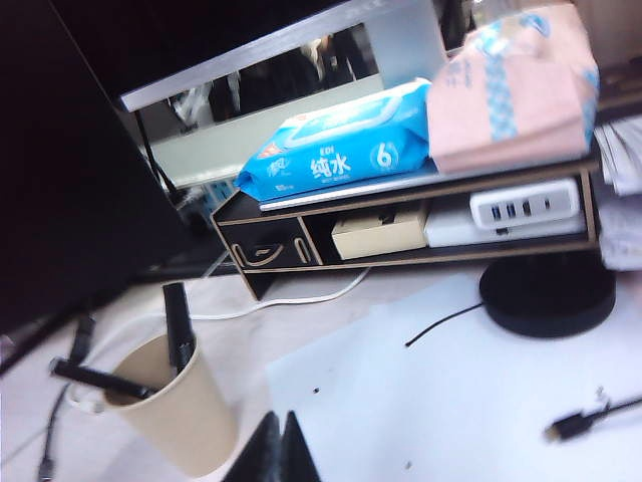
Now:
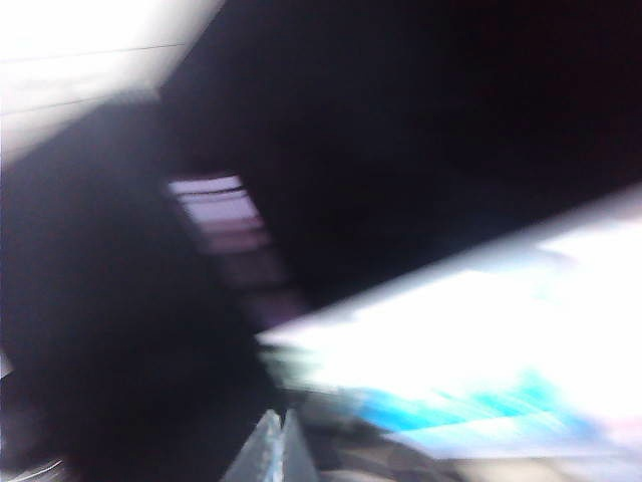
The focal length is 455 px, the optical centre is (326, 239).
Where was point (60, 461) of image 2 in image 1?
out of view
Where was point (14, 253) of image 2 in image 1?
out of view
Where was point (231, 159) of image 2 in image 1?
out of view
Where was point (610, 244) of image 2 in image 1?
out of view
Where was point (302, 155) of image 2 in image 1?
out of view
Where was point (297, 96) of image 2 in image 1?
out of view
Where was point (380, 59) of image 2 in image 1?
out of view
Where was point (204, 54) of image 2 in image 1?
out of view
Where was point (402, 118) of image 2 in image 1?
out of view
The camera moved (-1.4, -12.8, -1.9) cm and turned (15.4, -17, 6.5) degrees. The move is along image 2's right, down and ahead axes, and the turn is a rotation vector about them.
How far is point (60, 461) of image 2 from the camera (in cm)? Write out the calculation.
In image 1: out of view, so can't triangulate
Depth by eye ~ 62.3 cm
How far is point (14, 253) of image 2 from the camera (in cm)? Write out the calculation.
In image 1: out of view, so can't triangulate
Depth by eye ~ 61.9 cm
